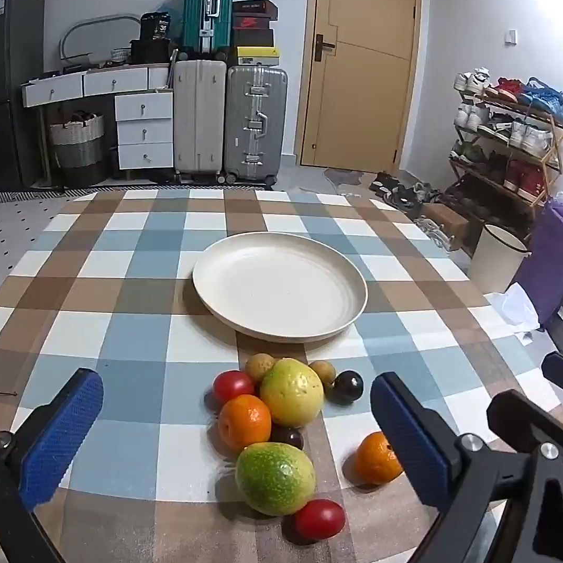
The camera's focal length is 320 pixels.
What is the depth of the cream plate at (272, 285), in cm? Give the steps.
Physical span ~ 19.7 cm
Edge pixels: (193, 269), (365, 305)
Span in pixels = sqrt((365 - 193)**2 + (305 - 269)**2) = 176 px
Depth = focal length * physical span / span in pixels = 320 * 19.7 / 176 = 35.8 cm
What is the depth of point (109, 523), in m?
0.157
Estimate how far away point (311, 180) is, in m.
2.147
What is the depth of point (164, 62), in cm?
155.5
